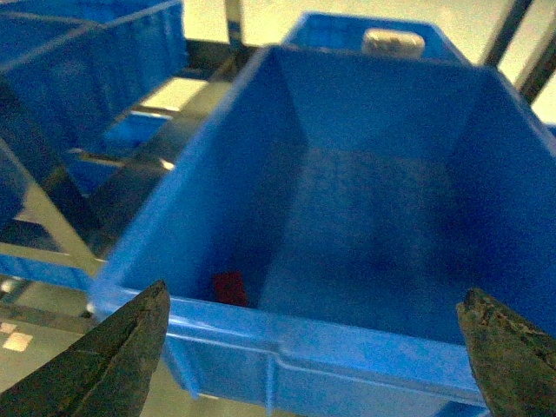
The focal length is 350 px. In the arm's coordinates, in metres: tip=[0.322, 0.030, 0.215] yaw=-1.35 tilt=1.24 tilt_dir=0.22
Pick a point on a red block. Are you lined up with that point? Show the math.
Red block: pixel (230, 287)
Where the gripper would land if it went straight down: below the image
Error right in the image ≈ -0.065 m
Error up in the image ≈ 0.134 m
Image right, in the arm's axes = (cos(yaw), sin(yaw)) = (cos(-1.35), sin(-1.35)) = (0.219, -0.976)
Image up, in the arm's axes = (-sin(yaw), cos(yaw)) = (0.976, 0.219)
Move = error right · image right + error up · image up = -0.065 · (0.219, -0.976) + 0.134 · (0.976, 0.219) = (0.117, 0.093) m
Goal = tip + move = (0.322, 0.030) + (0.117, 0.093) = (0.439, 0.123) m
Distance to move = √(0.117² + 0.093²) = 0.149 m
Lined up (within 0.02 m)? 0.149 ≥ 0.02, so no
